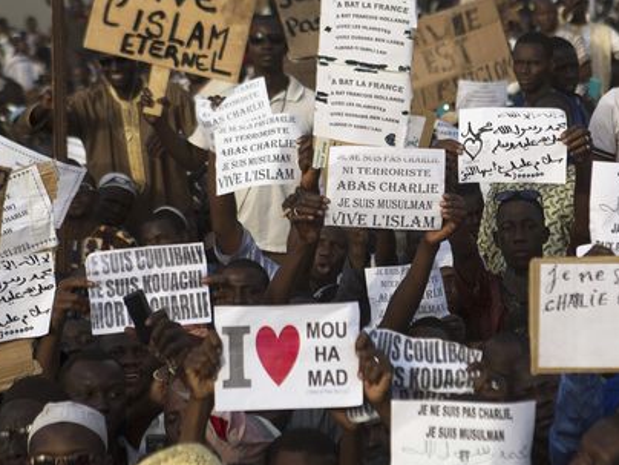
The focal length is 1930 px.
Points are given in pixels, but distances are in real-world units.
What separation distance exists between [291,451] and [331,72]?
238 centimetres

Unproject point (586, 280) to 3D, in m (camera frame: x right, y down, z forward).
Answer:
(0.76, 0.13, 5.27)

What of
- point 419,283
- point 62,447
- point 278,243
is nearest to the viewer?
point 62,447

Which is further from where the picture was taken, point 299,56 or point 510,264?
point 299,56

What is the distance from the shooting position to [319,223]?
652cm

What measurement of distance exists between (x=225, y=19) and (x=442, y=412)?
4.11 metres

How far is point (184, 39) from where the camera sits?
8905 mm

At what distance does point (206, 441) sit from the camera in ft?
18.7

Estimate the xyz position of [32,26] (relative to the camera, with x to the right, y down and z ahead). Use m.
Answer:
(-4.05, -3.01, 28.36)

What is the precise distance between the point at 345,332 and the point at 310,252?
114 centimetres

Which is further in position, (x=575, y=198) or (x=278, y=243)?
(x=278, y=243)

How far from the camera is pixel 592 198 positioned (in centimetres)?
628

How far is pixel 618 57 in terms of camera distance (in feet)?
45.9

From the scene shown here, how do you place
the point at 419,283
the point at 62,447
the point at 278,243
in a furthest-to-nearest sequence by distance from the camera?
the point at 278,243
the point at 419,283
the point at 62,447

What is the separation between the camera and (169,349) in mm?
5551

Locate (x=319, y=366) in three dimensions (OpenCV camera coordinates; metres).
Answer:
(0.03, 0.37, 5.38)

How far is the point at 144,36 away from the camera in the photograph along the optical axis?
29.3ft

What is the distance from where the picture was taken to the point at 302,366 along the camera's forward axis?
17.7 ft

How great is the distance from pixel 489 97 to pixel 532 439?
199 inches

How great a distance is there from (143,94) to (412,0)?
5.63ft

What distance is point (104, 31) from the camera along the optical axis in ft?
29.3

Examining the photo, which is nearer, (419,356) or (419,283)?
(419,356)

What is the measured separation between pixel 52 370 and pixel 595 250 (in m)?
2.13
